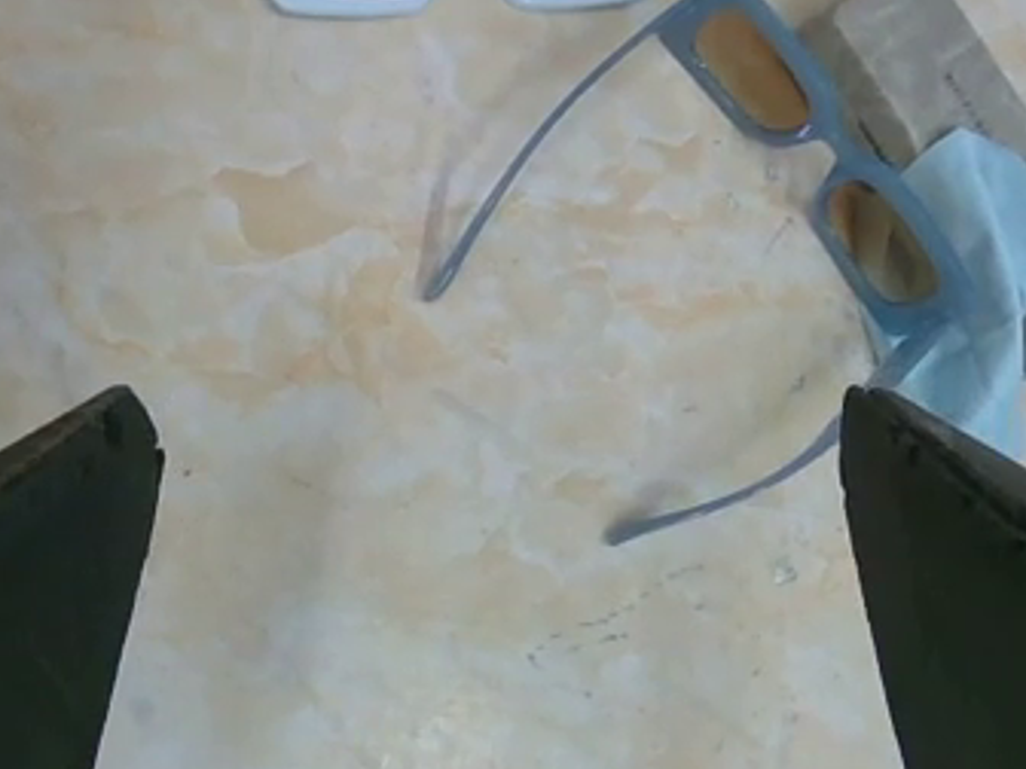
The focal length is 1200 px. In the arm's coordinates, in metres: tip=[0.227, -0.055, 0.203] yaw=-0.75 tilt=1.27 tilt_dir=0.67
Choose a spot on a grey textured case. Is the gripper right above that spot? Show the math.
Grey textured case: pixel (908, 59)
Where the gripper would land: (199, 582)
Gap right in the image ~ 0.235 m
Gap up in the image ~ 0.195 m
Image right, in the arm's axes = (cos(yaw), sin(yaw)) = (cos(-0.75), sin(-0.75)) = (0.732, -0.682)
Image up, in the arm's axes = (-sin(yaw), cos(yaw)) = (0.682, 0.732)
Move = gap right * image right + gap up * image up = 0.235 * (0.732, -0.682) + 0.195 * (0.682, 0.732) = (0.305, -0.018) m
Goal = tip + move = (0.227, -0.055) + (0.305, -0.018) = (0.532, -0.073) m
Length of the move = sqrt(0.305**2 + (-0.018)**2) = 0.306 m
Lined up (within 0.02 m)? 0.306 >= 0.02, so no
